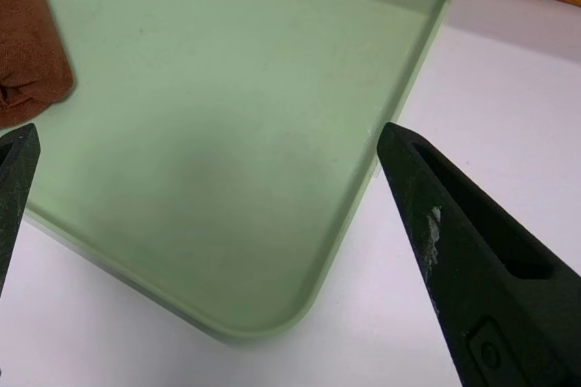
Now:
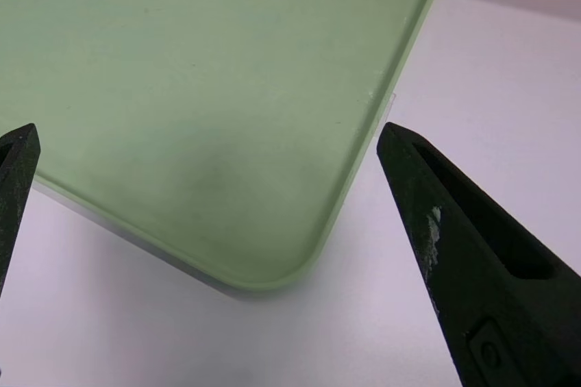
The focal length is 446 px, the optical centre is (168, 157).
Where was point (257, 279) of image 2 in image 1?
[249, 325]
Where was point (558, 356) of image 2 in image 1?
on the gripper
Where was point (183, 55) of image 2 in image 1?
[178, 80]
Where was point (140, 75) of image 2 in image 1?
[132, 100]
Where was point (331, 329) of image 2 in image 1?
[323, 382]
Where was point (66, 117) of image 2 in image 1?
[54, 142]
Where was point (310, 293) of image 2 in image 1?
[303, 342]
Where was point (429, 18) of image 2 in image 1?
[431, 52]
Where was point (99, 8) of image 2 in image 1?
[91, 27]
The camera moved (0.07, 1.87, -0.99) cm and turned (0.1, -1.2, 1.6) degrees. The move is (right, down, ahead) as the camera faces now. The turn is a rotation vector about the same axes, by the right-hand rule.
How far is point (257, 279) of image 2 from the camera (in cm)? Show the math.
In image 1: (249, 325)
Lens distortion: small
Without the rotation = (249, 325) rotated by (-0.1, 1.2, -1.6) degrees = (263, 324)
Shift in y = 324 - 279 = 45 px
Pixels from centre = 324 - 157 = 167 px
Depth = (focal length × move down - pixels from centre × move ahead) / shift = (446 × 1.87 - 167 × (-0.99)) / 45 = (834.02 - (-165.33)) / 45 = 999.35 / 45 = 22.2 cm
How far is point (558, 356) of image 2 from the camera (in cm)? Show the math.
In image 1: it moves with the camera, so can't triangulate
Depth ≈ 5.9 cm
